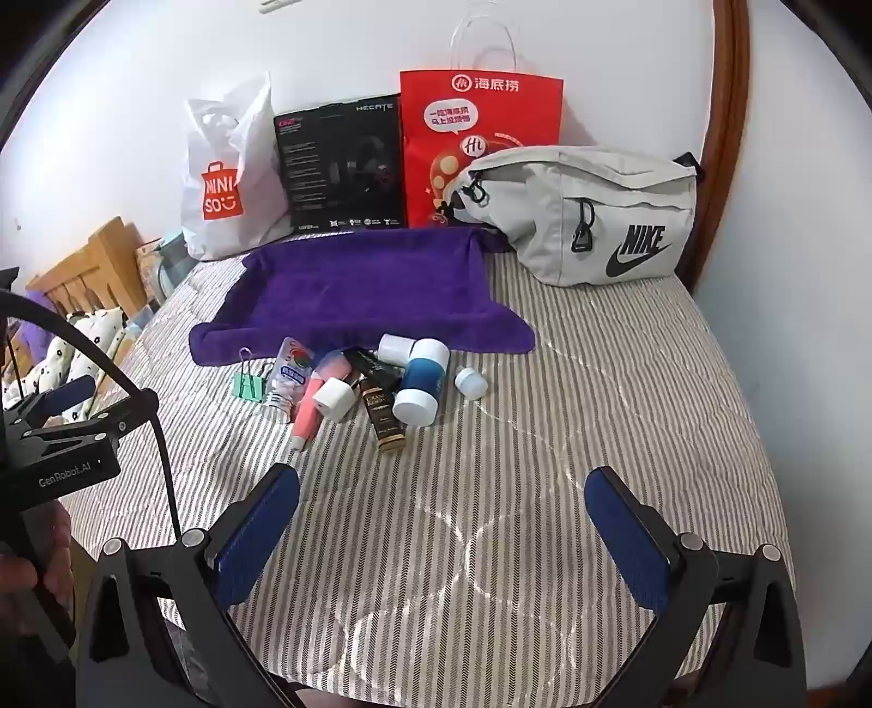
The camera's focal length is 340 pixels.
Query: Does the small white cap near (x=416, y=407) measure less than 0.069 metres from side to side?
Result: yes
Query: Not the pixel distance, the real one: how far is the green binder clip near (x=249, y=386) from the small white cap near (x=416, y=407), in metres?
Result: 0.182 metres
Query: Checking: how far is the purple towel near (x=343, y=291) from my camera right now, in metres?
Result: 0.413 metres
